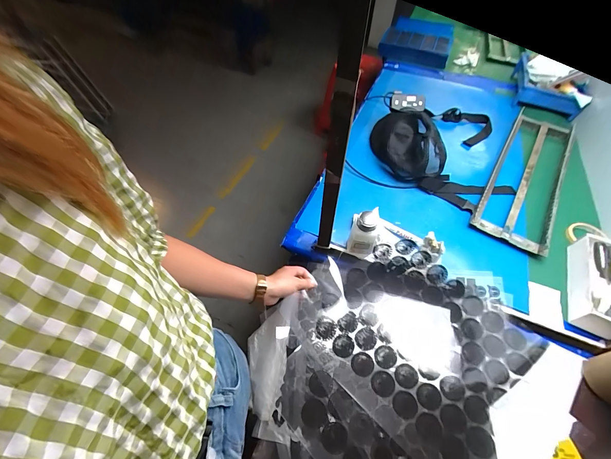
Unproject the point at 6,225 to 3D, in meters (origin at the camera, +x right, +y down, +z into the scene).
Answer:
(-0.161, -0.002, 0.155)

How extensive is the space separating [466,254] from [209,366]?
0.681 m

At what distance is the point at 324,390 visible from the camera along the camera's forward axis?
0.506 meters

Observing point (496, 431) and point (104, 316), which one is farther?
point (496, 431)

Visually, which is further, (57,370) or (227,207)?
(227,207)

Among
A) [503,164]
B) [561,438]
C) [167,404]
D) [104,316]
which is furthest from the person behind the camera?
[503,164]

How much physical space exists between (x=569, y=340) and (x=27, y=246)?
0.820 m

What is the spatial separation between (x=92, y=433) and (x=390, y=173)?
0.823 metres

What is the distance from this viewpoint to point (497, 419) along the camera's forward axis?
1.546 ft

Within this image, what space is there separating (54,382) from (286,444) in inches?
16.33

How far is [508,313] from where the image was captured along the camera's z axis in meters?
0.597

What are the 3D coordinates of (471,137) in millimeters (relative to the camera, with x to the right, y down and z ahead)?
(584, -323, 1019)

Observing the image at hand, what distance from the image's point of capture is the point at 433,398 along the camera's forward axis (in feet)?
1.641

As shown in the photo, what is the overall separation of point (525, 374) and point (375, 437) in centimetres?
28.8

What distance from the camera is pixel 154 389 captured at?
0.680 ft

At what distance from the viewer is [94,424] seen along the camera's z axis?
166 mm

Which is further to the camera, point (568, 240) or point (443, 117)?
point (443, 117)

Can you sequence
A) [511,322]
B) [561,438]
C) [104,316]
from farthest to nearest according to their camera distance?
1. [511,322]
2. [561,438]
3. [104,316]

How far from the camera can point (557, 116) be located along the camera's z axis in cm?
113.6

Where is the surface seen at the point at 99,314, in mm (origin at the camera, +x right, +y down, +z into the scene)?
(-126, 52, 176)

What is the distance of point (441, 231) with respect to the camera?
2.481 feet

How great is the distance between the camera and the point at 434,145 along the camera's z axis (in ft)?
2.631

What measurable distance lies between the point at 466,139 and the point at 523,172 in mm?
221
